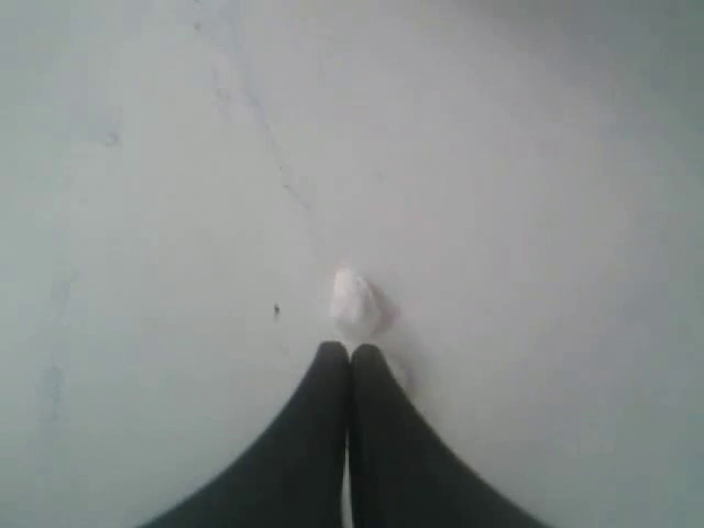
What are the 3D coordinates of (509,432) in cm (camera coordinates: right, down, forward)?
(6.1, 7.3, 20.8)

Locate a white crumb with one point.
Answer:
[355,299]

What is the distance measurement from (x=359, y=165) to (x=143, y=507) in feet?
0.54

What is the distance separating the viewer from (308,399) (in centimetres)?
9.1

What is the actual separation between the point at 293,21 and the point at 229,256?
0.10 m

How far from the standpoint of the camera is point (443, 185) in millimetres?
210

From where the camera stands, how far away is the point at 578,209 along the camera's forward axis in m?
0.20

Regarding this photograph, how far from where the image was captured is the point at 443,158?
210 mm

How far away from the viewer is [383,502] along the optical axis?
64 millimetres

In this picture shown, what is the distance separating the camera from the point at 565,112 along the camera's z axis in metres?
0.20

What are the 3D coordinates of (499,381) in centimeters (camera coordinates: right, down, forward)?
(5.7, 5.4, 20.8)

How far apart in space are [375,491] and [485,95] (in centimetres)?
17.1

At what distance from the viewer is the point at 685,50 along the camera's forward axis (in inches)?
7.84

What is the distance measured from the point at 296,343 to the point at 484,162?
10.2 cm

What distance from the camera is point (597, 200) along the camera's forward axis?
204mm
